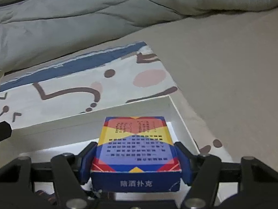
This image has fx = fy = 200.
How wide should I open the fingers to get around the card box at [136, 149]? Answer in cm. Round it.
5 centimetres
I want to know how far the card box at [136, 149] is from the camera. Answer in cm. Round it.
12 centimetres
